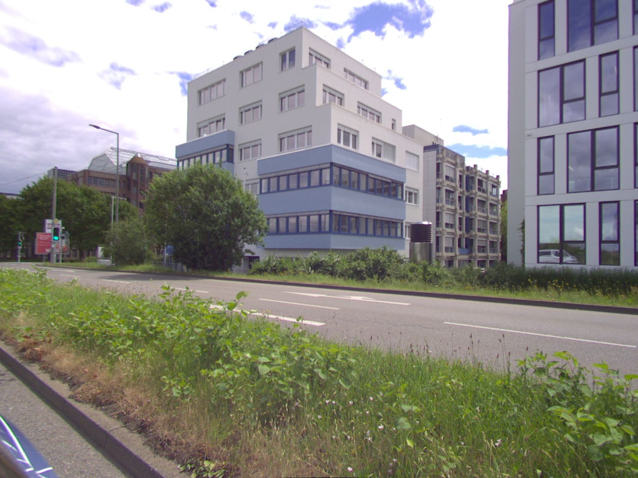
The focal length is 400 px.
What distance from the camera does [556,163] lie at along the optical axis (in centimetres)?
2005

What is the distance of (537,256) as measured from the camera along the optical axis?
20.5m

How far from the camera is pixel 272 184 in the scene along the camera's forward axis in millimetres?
37603

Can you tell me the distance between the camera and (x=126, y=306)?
7.37 m

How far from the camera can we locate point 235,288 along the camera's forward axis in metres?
15.2

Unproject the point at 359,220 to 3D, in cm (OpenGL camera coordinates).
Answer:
(341, 156, -3367)

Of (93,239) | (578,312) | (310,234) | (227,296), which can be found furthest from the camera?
(93,239)

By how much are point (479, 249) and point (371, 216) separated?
43815mm

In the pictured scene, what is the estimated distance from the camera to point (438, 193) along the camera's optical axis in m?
58.6

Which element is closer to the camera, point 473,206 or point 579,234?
point 579,234

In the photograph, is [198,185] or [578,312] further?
[198,185]

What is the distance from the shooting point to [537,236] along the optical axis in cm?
2054

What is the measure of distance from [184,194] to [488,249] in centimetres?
6198

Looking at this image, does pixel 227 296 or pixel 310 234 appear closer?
pixel 227 296

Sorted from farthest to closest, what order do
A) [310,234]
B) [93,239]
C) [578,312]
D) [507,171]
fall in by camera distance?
[93,239]
[310,234]
[507,171]
[578,312]

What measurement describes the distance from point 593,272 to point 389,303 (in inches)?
526

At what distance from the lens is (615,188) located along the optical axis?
18.5 m

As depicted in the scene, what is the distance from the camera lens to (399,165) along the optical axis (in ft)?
132

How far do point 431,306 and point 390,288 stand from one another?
3120mm

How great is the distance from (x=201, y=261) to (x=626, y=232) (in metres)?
20.9

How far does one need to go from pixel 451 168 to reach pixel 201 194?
48.4 metres

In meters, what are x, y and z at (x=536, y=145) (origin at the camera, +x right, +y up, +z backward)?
(11.46, 4.81, -20.69)

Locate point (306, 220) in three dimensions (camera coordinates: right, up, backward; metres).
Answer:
(-1.12, 1.55, -34.07)
